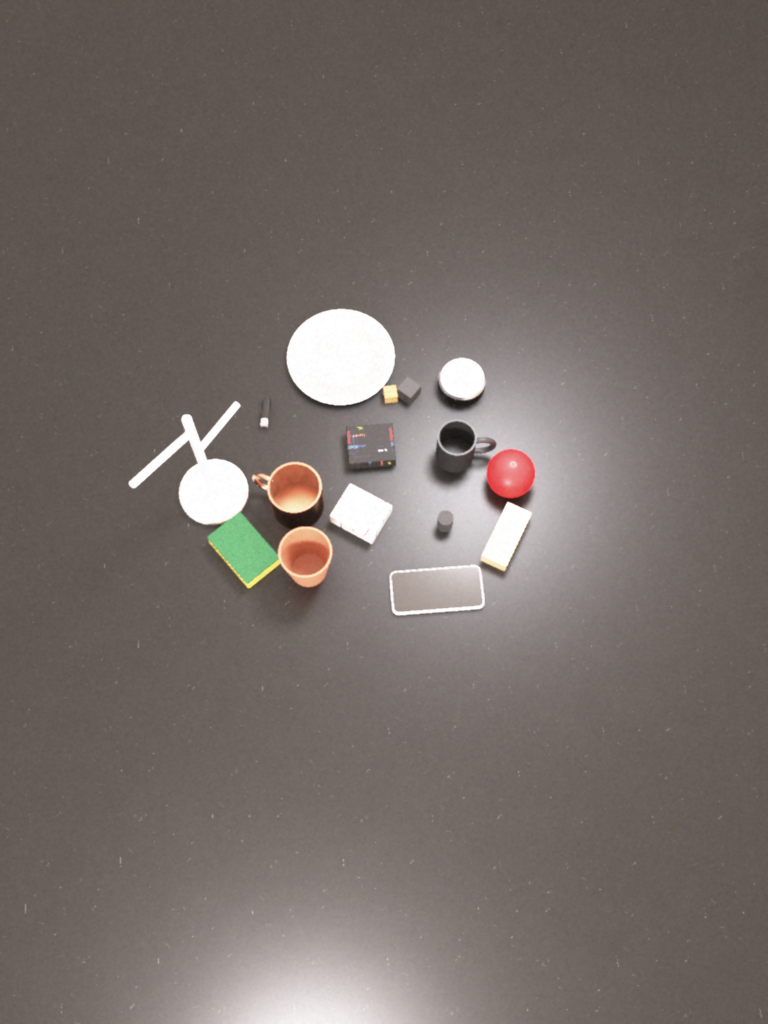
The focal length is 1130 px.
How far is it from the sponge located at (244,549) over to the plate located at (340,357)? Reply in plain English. Roughly 41 cm in a straight line.
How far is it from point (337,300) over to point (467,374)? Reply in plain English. Roughly 29 cm in a straight line.
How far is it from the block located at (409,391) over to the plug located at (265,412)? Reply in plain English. Roughly 26 cm in a straight line.
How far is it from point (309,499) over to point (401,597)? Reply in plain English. Roughly 24 cm in a straight line.
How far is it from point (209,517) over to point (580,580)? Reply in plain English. Roughly 64 cm in a straight line.
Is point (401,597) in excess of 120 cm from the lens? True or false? true
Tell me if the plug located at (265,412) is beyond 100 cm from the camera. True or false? true
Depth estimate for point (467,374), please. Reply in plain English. I'd say 202 cm.
